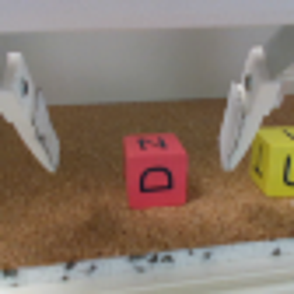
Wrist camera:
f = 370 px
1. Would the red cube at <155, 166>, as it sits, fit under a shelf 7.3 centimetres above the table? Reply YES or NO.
YES
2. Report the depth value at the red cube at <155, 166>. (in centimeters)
Estimated at 20.9 centimetres.
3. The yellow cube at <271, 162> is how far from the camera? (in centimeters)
21.9 centimetres from the camera.
